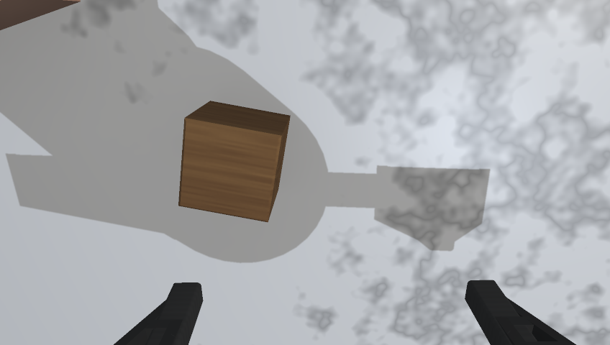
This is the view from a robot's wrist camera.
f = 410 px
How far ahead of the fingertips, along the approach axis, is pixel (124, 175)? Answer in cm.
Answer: About 3 cm.
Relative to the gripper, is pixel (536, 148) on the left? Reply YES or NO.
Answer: NO.
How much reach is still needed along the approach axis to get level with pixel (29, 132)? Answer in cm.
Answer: About 3 cm.
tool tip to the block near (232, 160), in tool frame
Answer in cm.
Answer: Left by 3 cm, up by 5 cm, forward by 0 cm.
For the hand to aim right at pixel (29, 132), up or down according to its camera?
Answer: Up.
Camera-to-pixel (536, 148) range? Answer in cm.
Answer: About 14 cm.
